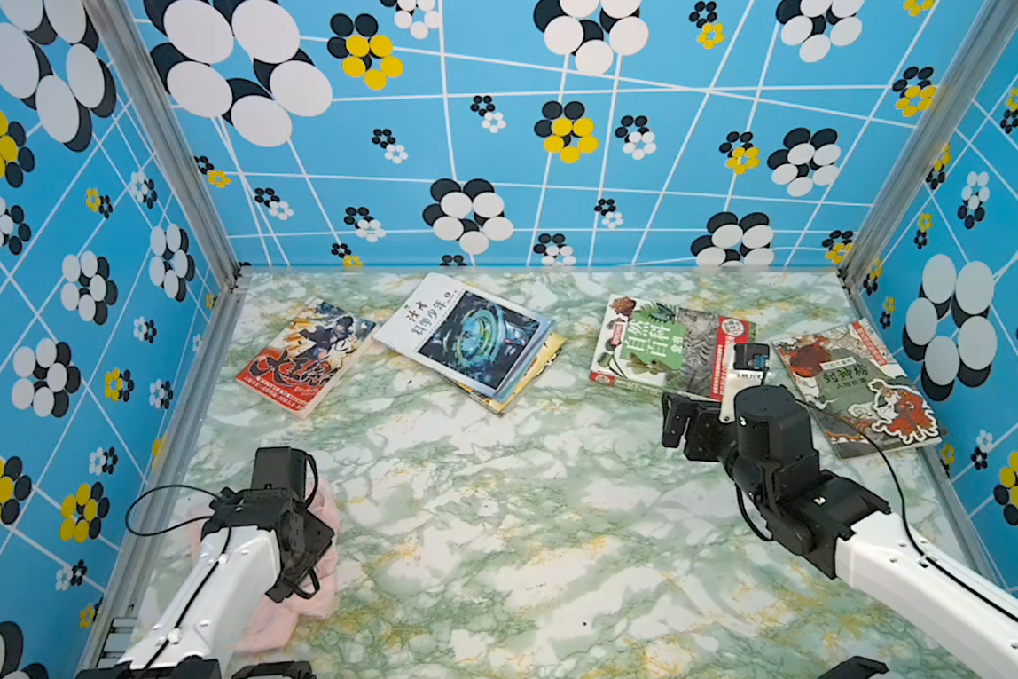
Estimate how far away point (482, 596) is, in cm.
85.4
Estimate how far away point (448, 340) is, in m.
1.105
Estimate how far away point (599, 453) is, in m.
0.988
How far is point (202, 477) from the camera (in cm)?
96.4
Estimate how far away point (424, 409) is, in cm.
103.7
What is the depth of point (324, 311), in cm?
114.9
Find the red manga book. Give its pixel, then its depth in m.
(309, 355), 1.085 m
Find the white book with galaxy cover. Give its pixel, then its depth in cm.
(484, 343), 110.1 cm
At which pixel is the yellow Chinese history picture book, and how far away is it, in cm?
(498, 405), 102.8 cm
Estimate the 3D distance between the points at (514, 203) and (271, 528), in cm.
72.3
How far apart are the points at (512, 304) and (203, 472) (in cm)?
55.8
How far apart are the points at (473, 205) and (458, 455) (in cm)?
44.8
